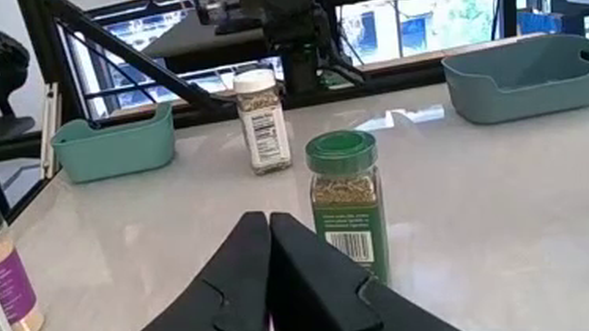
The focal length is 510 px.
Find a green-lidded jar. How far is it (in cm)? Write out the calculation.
Location: (342, 153)
Edge pixels: (314, 212), (381, 205)
Size in pixels = sqrt((381 - 314)^2 + (212 - 205)^2) = 67 px
Physical size: about 4.2 cm
Distance = focal length * physical size / size in pixels = 510 * 4.2 / 67 = 32.0 cm
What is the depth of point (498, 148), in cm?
50.5
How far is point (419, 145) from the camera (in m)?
0.552
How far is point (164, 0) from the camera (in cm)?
345.9
